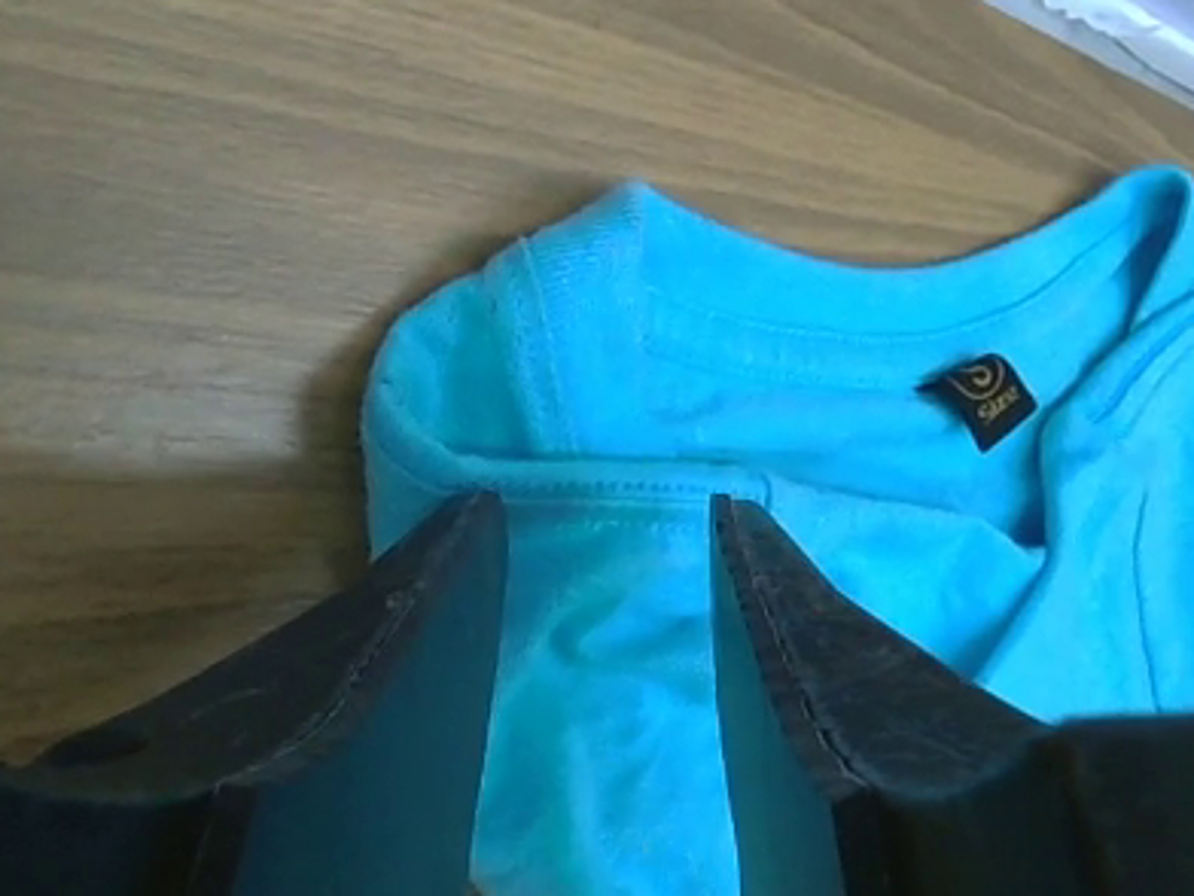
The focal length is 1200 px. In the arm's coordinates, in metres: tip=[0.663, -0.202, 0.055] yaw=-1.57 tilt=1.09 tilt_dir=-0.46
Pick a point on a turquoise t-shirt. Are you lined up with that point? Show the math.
Turquoise t-shirt: pixel (647, 358)
Going straight down, the gripper lands at: (535, 512)
Offset right in the picture ~ 0.022 m
Offset up in the picture ~ 0.021 m
Picture right, in the arm's axes = (cos(yaw), sin(yaw)) = (cos(-1.57), sin(-1.57)) = (0.001, -1.000)
Picture up, in the arm's axes = (-sin(yaw), cos(yaw)) = (1.000, 0.001)
Move = offset right * picture right + offset up * picture up = 0.022 * (0.001, -1.000) + 0.021 * (1.000, 0.001) = (0.021, -0.022) m
Target = tip + move = (0.663, -0.202) + (0.021, -0.022) = (0.684, -0.224) m
Length of the move = sqrt(0.021**2 + (-0.022)**2) = 0.030 m
Lined up (within 0.02 m)? 0.030 >= 0.02, so no
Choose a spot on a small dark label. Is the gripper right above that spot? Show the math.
Small dark label: pixel (985, 388)
Going straight down, the gripper lands at: (535, 512)
Offset right in the picture ~ 0.104 m
Offset up in the picture ~ 0.018 m
Picture right, in the arm's axes = (cos(yaw), sin(yaw)) = (cos(-1.57), sin(-1.57)) = (0.001, -1.000)
Picture up, in the arm's axes = (-sin(yaw), cos(yaw)) = (1.000, 0.001)
Move = offset right * picture right + offset up * picture up = 0.104 * (0.001, -1.000) + 0.018 * (1.000, 0.001) = (0.018, -0.104) m
Target = tip + move = (0.663, -0.202) + (0.018, -0.104) = (0.681, -0.306) m
Length of the move = sqrt(0.018**2 + (-0.104)**2) = 0.106 m
Lined up (within 0.02 m)? 0.106 >= 0.02, so no
